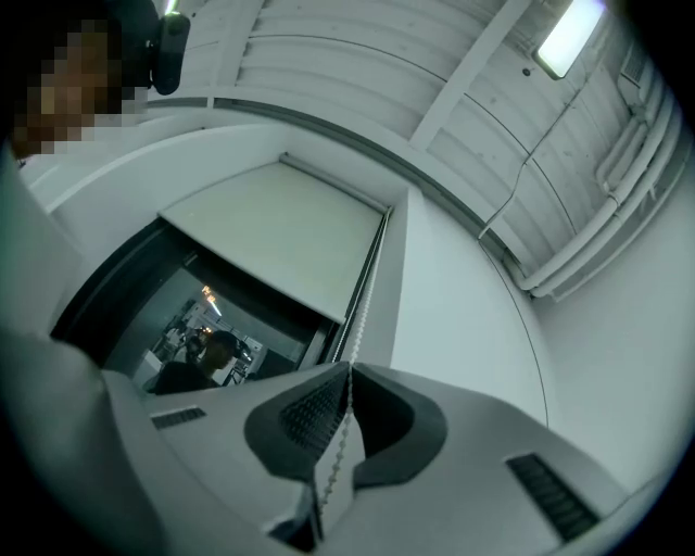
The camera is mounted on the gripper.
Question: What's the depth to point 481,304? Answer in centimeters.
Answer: 41.4

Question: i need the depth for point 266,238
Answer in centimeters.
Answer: 48.1

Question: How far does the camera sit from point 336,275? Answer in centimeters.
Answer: 51.5

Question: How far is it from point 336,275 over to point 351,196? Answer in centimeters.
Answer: 61.1

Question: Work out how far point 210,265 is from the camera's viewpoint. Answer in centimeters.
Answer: 41.3

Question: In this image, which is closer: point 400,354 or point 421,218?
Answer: point 400,354

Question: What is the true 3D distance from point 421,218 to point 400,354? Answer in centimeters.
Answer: 50.5

